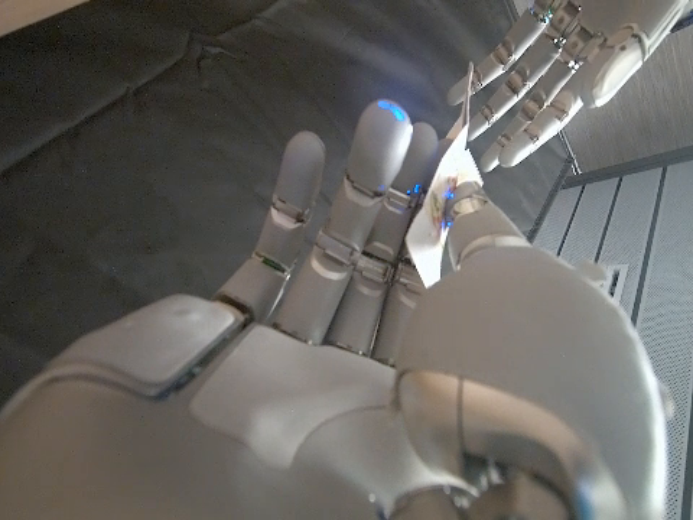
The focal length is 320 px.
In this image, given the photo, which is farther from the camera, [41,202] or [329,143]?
[329,143]

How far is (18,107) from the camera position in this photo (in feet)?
1.227

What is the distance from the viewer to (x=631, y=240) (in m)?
1.656

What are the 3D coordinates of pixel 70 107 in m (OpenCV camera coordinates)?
(-0.314, -0.160, 0.397)

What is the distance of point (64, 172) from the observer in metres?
0.387

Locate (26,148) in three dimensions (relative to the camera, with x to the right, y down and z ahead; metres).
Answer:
(-0.340, -0.110, 0.374)

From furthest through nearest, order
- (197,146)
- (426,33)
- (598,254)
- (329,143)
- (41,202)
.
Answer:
(598,254) → (426,33) → (329,143) → (197,146) → (41,202)

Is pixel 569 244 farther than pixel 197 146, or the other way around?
pixel 569 244

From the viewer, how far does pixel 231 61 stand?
508mm

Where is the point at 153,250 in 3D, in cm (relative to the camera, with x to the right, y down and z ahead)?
(-24.1, -1.0, 42.5)

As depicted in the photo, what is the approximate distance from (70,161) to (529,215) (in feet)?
3.168

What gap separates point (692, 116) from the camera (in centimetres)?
178.9

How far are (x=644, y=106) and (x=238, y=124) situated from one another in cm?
254.7

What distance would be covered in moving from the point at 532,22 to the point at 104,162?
0.466 m

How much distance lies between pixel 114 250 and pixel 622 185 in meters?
2.735

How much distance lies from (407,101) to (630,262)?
1.627 meters

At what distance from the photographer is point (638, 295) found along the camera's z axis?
1413mm

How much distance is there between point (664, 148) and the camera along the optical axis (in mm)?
1972

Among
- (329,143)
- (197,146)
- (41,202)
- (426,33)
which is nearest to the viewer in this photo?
(41,202)

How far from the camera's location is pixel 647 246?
1586 mm

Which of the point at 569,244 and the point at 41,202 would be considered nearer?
the point at 41,202

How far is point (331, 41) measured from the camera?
2.004 feet

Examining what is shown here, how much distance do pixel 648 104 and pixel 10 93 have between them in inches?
109.28
